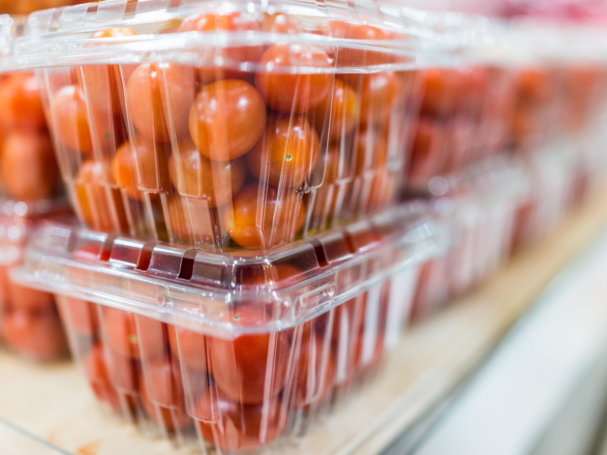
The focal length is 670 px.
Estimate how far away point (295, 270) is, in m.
0.229
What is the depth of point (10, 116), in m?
0.283
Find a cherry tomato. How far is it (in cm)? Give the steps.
Position in the image: (250, 360)
Edges: (248, 403), (252, 307)
Apparent size = √((252 - 248)² + (403 - 307)²) = 96 px
Actual size ≈ 3.3 cm
Depth = focal length · actual size / apparent size = 670 · 3.3 / 96 = 23.0 cm
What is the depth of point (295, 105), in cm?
21.0
